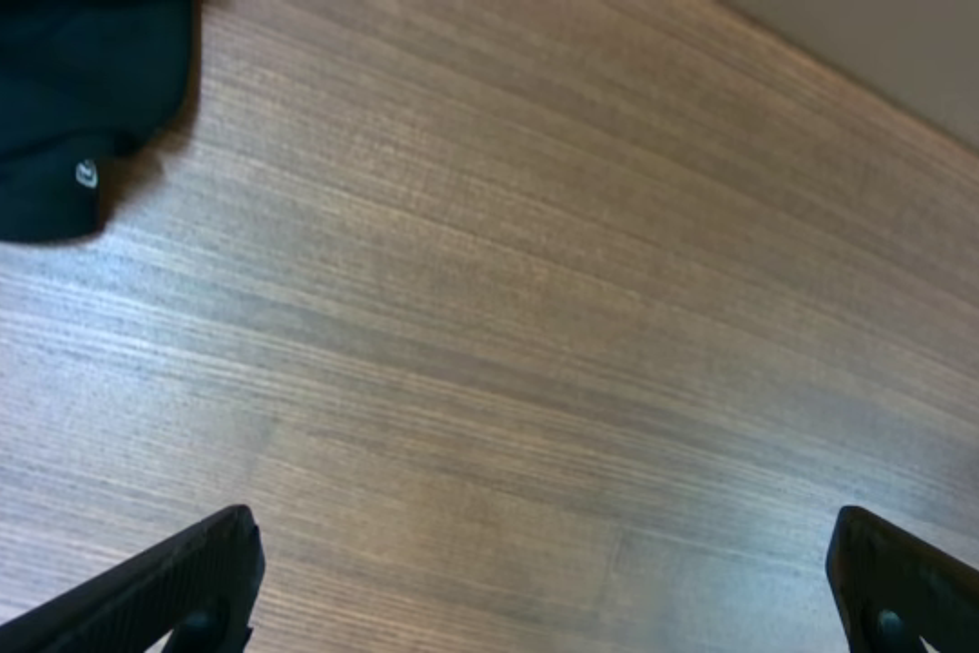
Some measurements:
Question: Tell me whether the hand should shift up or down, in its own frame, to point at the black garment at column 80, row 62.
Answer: up

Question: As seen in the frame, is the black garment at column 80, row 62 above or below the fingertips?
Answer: above

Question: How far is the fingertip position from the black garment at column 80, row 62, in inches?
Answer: 10.0

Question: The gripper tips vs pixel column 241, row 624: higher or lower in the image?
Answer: higher

